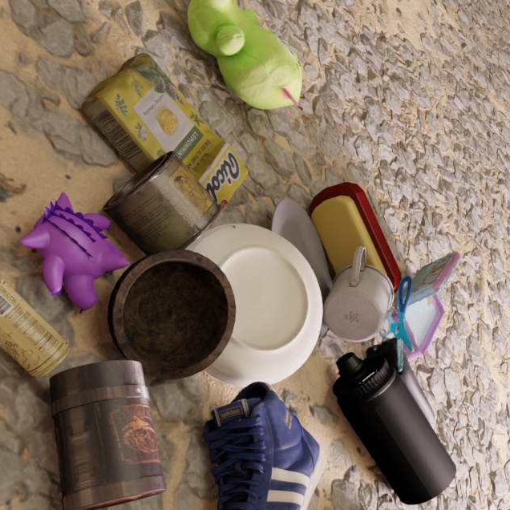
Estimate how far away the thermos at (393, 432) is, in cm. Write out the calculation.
Edges: (350, 352), (425, 502)
Actual size across the line of sight ≈ 21.3 cm
Size in pixels = √((425 − 350)² + (502 − 352)²) = 168 px
Focal length ≈ 740 px
Depth = focal length × actual size ÷ size in pixels = 740 × 21.3 ÷ 168 = 93.8 cm
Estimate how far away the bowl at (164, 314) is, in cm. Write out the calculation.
Edges: (173, 250), (173, 379)
Actual size across the line of sight ≈ 12.4 cm
Size in pixels = 379 − 250 = 129 px
Depth = focal length × actual size ÷ size in pixels = 740 × 12.4 ÷ 129 = 71.1 cm
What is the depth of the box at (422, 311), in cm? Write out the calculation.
Edges: (453, 251), (411, 358)
Actual size across the line of sight ≈ 17.2 cm
Size in pixels = √((453 − 411)² + (358 − 251)²) = 115 px
Depth = focal length × actual size ÷ size in pixels = 740 × 17.2 ÷ 115 = 110.7 cm
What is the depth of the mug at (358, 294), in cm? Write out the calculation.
Edges: (367, 249), (332, 332)
Actual size across the line of sight ≈ 11.7 cm
Size in pixels = √((367 − 332)² + (332 − 249)²) = 90 px
Depth = focal length × actual size ÷ size in pixels = 740 × 11.7 ÷ 90 = 96.2 cm
